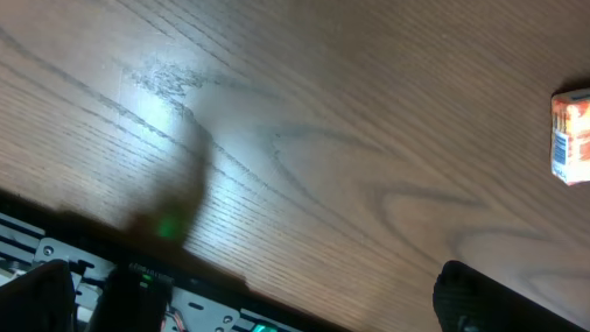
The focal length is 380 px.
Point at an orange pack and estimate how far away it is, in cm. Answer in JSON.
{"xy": [588, 113], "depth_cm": 27.7}
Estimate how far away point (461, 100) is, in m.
0.302
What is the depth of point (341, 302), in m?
0.406
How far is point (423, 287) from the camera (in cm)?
39.5
